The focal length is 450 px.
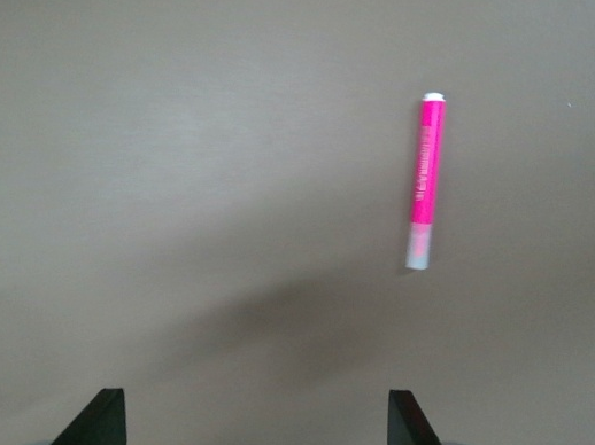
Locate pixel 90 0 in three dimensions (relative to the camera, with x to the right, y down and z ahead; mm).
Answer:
(-144, -155, 307)

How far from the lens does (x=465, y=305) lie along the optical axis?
0.361 meters

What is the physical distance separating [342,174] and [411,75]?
9.0 centimetres

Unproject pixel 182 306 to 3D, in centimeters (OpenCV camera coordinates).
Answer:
(-8.8, 6.5, 33.7)

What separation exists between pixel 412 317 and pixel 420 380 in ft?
0.180

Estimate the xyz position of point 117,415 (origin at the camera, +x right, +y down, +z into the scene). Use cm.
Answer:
(-5.9, 6.4, 14.3)

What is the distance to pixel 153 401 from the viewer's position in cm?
34.2

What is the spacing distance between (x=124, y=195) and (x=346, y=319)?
194 millimetres

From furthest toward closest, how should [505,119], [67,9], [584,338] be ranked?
1. [584,338]
2. [505,119]
3. [67,9]

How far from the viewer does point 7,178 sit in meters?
0.313

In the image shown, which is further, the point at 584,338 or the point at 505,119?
the point at 584,338

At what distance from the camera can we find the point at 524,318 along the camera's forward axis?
368 millimetres

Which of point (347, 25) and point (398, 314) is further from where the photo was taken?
point (398, 314)

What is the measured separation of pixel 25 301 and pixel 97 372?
0.075 meters

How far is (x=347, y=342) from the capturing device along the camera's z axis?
354 mm

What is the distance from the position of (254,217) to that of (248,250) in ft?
0.084

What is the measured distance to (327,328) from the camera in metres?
0.351

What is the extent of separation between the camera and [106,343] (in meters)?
0.333

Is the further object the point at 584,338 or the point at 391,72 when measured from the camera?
the point at 584,338

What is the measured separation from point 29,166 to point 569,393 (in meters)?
0.469

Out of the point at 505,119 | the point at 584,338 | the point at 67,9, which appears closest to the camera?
the point at 67,9

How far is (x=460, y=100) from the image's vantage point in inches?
13.50

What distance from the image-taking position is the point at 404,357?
0.360 m
